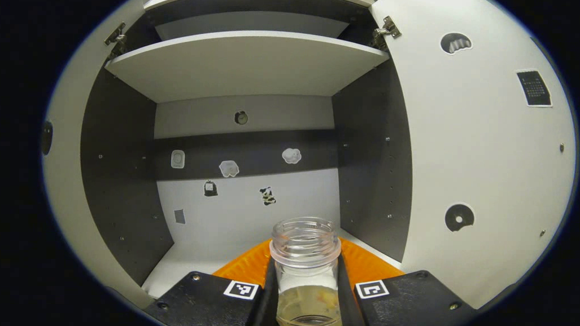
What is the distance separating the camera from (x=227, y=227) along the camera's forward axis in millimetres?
414

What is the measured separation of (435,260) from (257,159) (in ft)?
1.372

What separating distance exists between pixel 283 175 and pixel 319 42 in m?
0.334

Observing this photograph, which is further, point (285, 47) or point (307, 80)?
point (307, 80)

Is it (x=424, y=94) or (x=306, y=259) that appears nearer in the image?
(x=306, y=259)

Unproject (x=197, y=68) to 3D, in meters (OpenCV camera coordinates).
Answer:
(-0.167, -0.185, 0.246)

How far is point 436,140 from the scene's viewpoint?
0.555ft

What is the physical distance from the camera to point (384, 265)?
0.085m

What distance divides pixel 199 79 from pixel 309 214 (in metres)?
0.448

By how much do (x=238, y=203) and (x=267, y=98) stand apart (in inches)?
11.78

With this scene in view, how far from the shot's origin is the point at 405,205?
23.7cm

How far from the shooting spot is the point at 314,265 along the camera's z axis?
8.9 centimetres

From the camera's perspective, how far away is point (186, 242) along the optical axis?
389mm

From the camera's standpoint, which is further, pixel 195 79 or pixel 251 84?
pixel 251 84

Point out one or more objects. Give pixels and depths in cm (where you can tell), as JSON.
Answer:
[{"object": "white shelf", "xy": [245, 62], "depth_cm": 25.4}, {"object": "cabinet", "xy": [117, 177]}, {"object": "bottle", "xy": [306, 281], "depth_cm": 8.6}]

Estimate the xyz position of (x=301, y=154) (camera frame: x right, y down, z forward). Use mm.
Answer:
(29, -23, 446)

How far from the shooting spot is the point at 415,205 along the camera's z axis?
20.9 centimetres

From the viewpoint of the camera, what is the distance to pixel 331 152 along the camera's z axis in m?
0.463
